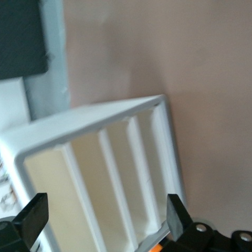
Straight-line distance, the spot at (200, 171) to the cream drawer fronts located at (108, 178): 187 millimetres.
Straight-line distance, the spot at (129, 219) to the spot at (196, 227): 293 millimetres.
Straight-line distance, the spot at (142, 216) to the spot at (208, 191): 144 millimetres.
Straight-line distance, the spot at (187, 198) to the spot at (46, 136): 333 millimetres.
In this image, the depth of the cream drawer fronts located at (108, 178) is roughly 348 millimetres.
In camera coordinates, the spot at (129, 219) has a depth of 372 millimetres.
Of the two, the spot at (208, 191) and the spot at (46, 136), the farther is the spot at (208, 191).
